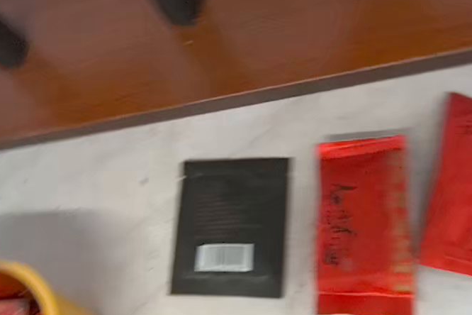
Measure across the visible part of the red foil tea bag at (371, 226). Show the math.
True size: about 5.0 cm
Opposite edges: (318, 226), (408, 227)
Size in the image = sqrt((408 - 318)^2 + (227 - 226)^2) = 90 px
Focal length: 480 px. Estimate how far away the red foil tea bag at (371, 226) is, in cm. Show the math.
Depth = focal length * true size / size in the image = 480 * 5.0 / 90 = 26.7 cm
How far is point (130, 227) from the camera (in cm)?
34.2
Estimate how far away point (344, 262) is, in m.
0.268
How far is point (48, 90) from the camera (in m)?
0.384
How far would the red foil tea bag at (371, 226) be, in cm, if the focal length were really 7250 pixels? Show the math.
Depth = focal length * true size / size in the image = 7250 * 5.0 / 90 = 402.8 cm
